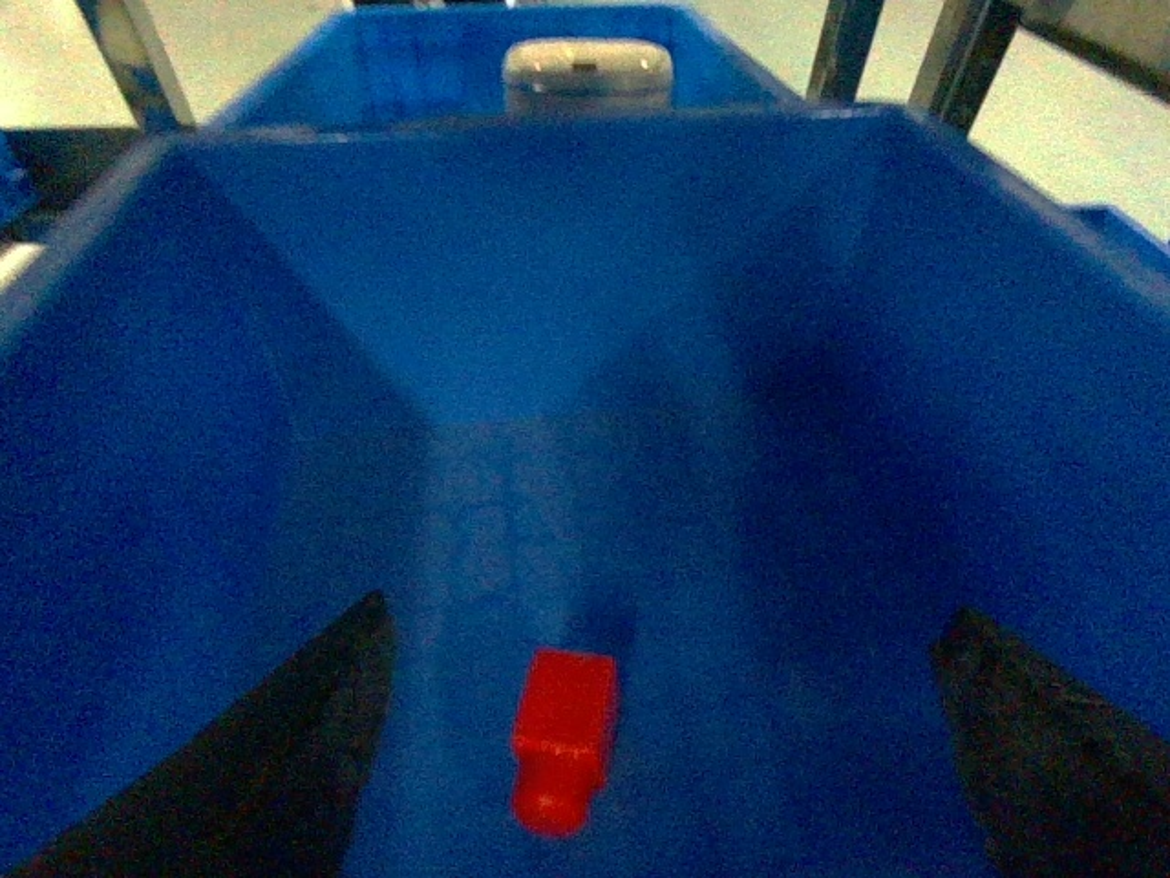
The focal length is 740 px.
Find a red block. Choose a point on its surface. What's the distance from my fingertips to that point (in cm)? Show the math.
Where the fingertips would meet: at (660, 623), depth ≈ 10.1 cm
Red block: at (560, 736), depth ≈ 23.0 cm
Ahead = object depth − fingertip depth = 23.0 − 10.1 = 12.9 cm
Right of the fingertips ≈ -2.0 cm
Down from the fingertips ≈ 6.4 cm
Straight-line distance = √(ahead² + right² + down²) = √(12.9² + (-2.0)² + 6.4²) = 14.5 cm
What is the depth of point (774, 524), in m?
0.370
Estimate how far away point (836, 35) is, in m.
0.682
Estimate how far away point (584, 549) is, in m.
0.362
